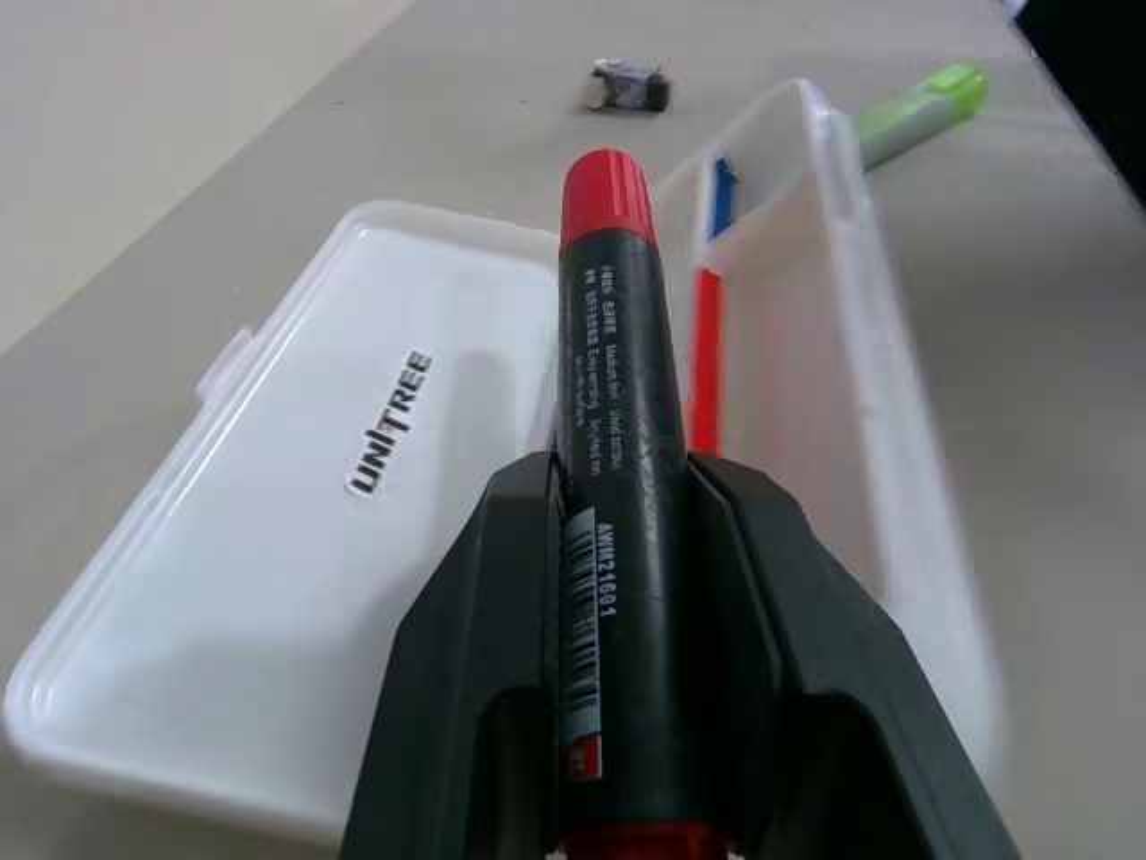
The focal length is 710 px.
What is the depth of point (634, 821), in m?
0.063
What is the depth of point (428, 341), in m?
0.198
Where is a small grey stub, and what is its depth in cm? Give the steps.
Position in the image: (631, 85)
Endpoints: (588, 84), (670, 89)
Size in the image = √((670 − 588)² + (89 − 84)²) = 82 px
True size ≈ 4.1 cm
Depth = focal length × true size ÷ size in the image = 710 × 4.1 ÷ 82 = 35.5 cm
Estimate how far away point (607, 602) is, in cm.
7.4
